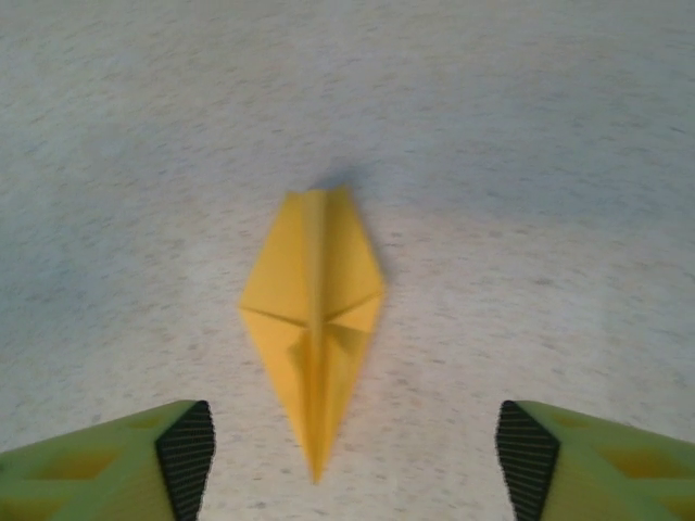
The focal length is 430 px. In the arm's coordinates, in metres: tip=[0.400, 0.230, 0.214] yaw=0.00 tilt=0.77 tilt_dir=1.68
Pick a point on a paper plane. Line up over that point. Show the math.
Paper plane: pixel (312, 297)
Where the gripper would land: (386, 406)
Gap right in the image: about -0.047 m
Gap up in the image: about 0.070 m
Image right, in the arm's axes = (cos(yaw), sin(yaw)) = (cos(0.00), sin(0.00)) = (1.000, 0.000)
Image up, in the arm's axes = (-sin(yaw), cos(yaw)) = (0.000, 1.000)
Move = gap right * image right + gap up * image up = -0.047 * (1.000, 0.000) + 0.070 * (0.000, 1.000) = (-0.047, 0.070) m
Target = tip + move = (0.400, 0.230) + (-0.047, 0.070) = (0.353, 0.300) m
Length of the move = sqrt((-0.047)^2 + 0.070^2) = 0.084 m
Lined up already (within 0.02 m)? 0.084 >= 0.02, so no
